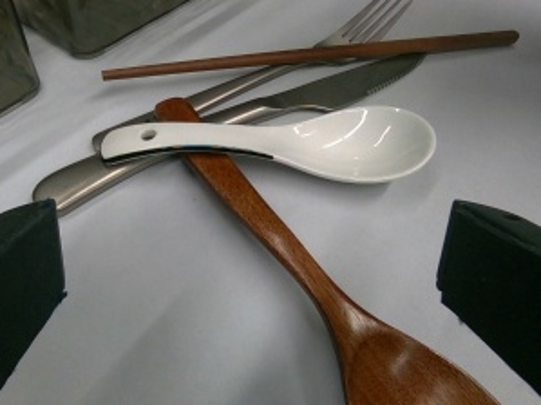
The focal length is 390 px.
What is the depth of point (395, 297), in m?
0.138
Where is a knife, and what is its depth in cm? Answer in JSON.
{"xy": [85, 178], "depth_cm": 15.6}
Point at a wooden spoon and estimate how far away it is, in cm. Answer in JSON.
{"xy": [395, 373], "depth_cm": 10.7}
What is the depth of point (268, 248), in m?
0.134
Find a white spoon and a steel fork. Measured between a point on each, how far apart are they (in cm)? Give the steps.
White spoon: at (362, 145), depth ≈ 16.6 cm
Steel fork: at (366, 29), depth ≈ 24.4 cm
Gap in the image plane ≈ 8.7 cm
Depth gap = 24.4 − 16.6 = 7.8 cm
Distance = √(gap in the image plane² + depth gap²) = √(8.7² + 7.8²) = 11.7 cm
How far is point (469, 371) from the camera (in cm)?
12.5
